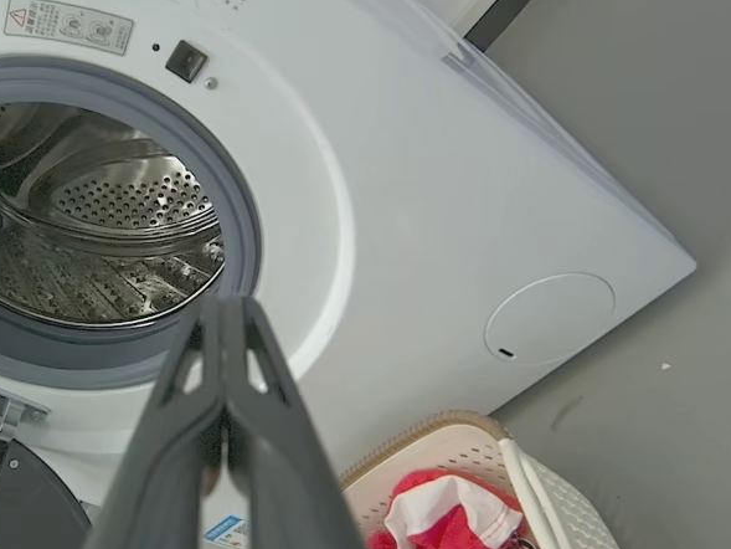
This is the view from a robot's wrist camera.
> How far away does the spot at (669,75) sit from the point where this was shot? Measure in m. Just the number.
0.753
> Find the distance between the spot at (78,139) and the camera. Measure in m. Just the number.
0.786
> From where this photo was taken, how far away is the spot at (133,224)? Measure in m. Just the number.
0.878
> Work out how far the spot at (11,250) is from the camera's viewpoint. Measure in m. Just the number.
0.771
